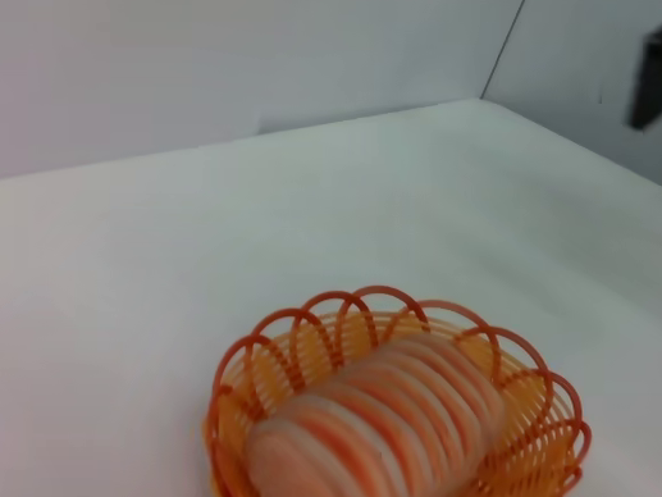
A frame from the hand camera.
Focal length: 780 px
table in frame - yep
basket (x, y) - (558, 442)
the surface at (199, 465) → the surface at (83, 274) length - 5 in
